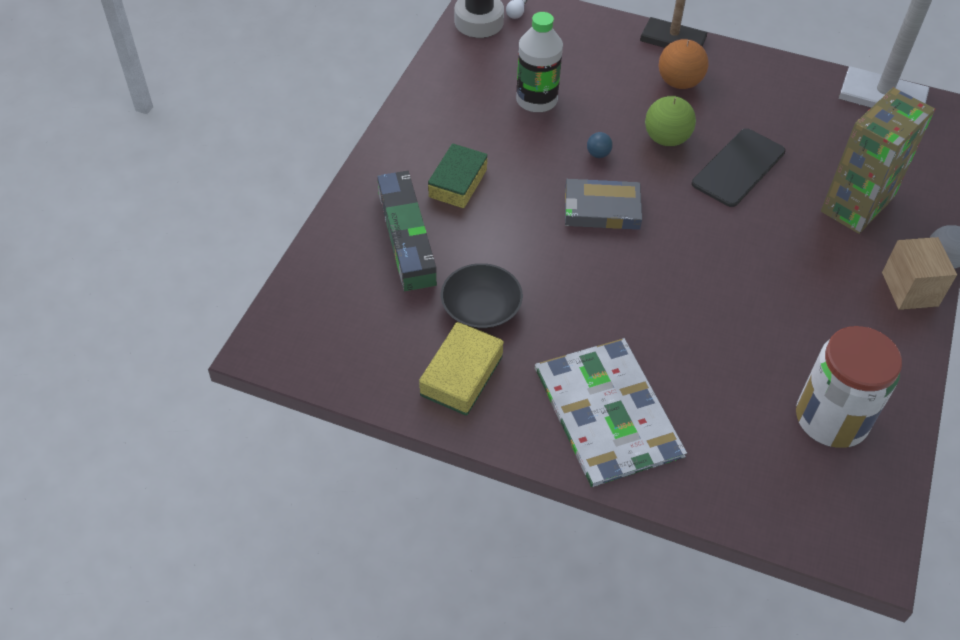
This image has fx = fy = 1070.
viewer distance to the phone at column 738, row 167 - 1.55 m.
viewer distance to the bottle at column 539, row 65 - 1.56 m.
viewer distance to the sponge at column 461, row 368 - 1.30 m.
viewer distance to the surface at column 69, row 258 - 2.57 m.
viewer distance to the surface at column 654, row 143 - 1.59 m.
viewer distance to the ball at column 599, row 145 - 1.54 m.
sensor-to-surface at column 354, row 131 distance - 2.86 m.
